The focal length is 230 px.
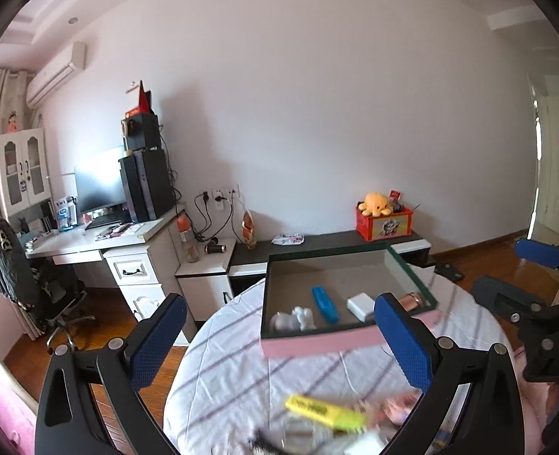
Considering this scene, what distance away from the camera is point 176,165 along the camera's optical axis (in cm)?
128.4

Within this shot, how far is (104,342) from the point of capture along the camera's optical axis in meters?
1.068

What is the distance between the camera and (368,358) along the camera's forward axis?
0.274m

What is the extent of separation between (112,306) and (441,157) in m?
2.868

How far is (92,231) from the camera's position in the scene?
3.510 feet

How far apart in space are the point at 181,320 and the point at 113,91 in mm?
1799

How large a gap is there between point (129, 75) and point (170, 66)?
0.340 m

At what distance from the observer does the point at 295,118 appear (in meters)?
1.227

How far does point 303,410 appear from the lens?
203mm

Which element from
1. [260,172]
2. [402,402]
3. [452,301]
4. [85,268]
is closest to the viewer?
[402,402]

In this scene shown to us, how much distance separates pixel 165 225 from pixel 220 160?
50.2cm

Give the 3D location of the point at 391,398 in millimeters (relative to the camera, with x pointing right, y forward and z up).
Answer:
(144, 201, -217)

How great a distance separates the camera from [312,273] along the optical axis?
0.503 metres

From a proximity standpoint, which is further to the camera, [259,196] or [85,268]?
[85,268]

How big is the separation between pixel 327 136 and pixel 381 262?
3.260ft

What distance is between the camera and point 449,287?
36.9 cm

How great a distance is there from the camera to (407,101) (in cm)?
118.6

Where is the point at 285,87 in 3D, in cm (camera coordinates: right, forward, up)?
(3.9, 116.1, 82.9)

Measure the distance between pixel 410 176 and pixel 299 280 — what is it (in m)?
1.318

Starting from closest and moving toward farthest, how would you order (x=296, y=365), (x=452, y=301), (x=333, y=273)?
(x=296, y=365)
(x=452, y=301)
(x=333, y=273)

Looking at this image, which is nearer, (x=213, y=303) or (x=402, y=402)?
(x=402, y=402)

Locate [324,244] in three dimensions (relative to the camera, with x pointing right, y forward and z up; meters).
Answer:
(0.267, 1.327, -0.099)

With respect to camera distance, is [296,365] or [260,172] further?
[260,172]
